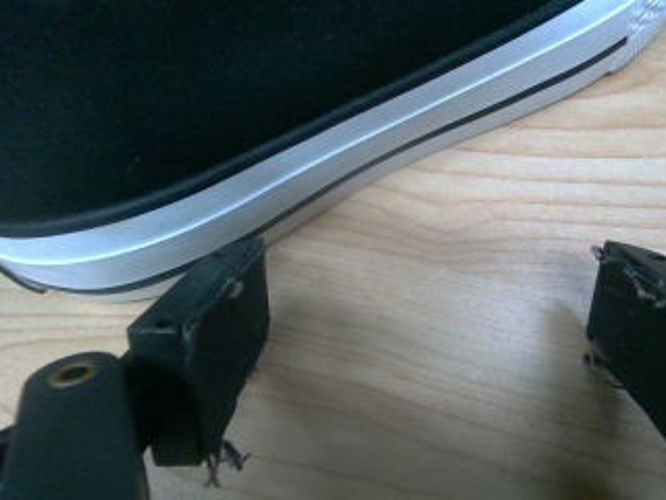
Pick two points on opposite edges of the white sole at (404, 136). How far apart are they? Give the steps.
True span: about 17.1 cm
Opposite edges: (8, 272), (632, 58)
Span in pixels = sqrt((632 - 8)^2 + (272 - 58)^2) = 660 px
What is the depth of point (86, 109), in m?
0.070
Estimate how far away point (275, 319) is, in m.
0.107
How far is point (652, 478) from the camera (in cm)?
9.1
